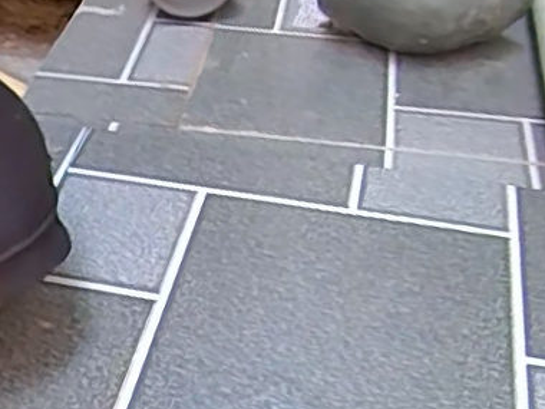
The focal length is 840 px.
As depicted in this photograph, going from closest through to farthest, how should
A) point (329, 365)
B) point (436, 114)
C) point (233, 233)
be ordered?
point (329, 365)
point (233, 233)
point (436, 114)

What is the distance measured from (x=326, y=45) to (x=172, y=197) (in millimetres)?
251

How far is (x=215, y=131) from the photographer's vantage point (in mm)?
619

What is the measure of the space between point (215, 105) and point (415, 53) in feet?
0.605

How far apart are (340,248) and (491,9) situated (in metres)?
0.275

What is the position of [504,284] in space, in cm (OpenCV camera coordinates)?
(13.6, 4.7, 50.4)

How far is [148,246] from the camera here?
1.681 feet

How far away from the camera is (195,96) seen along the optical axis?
65.3 centimetres

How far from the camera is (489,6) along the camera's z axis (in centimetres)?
67.7

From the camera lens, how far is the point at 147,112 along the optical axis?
2.073 ft

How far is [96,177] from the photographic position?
21.98 inches

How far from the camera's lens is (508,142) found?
2.104 feet

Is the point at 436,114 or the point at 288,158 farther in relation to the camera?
the point at 436,114

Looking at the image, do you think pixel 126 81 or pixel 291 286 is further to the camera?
pixel 126 81

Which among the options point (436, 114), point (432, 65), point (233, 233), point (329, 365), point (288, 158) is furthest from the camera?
point (432, 65)

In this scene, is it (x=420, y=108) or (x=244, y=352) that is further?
(x=420, y=108)

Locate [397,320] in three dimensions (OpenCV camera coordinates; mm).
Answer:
(71, 65, 479)

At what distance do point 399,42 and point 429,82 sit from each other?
1.93 inches

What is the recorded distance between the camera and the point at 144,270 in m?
0.498

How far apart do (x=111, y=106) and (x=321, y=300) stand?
25.3 cm

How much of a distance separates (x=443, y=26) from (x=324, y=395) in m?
0.353

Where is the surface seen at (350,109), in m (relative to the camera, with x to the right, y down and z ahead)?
(0.060, -0.073, 0.653)

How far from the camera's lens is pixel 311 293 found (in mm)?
490
